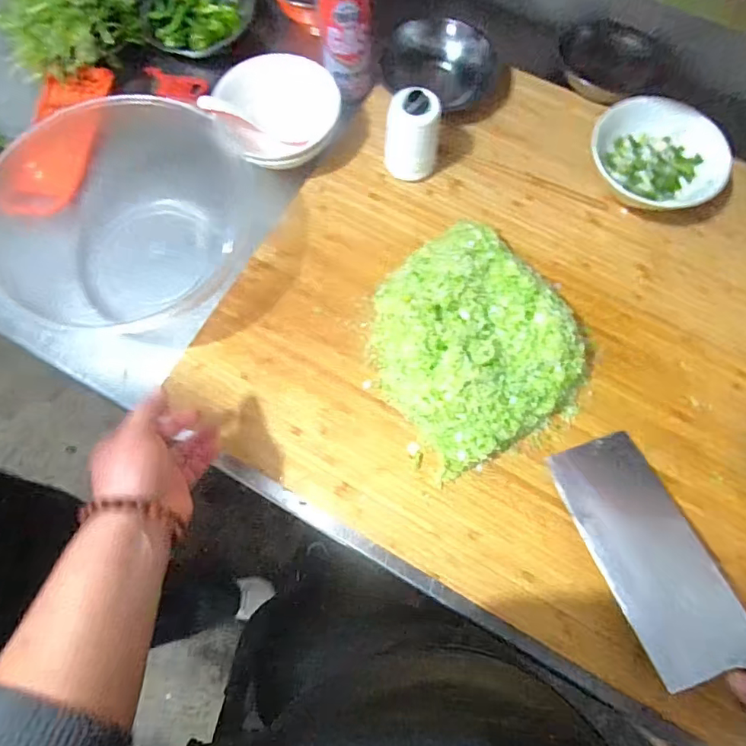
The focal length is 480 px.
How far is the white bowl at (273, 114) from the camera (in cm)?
61.2
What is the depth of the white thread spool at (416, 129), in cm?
58.8
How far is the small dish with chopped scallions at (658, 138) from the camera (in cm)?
59.3
